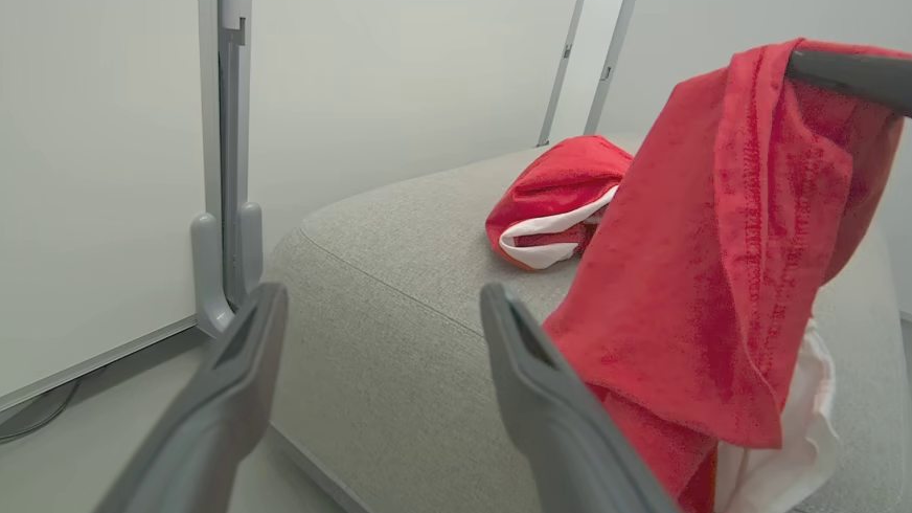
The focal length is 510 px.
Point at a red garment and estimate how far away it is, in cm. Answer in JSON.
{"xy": [742, 207], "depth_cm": 19.6}
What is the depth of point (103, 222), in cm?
61.1
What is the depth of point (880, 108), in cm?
17.8
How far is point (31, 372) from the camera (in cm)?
60.8
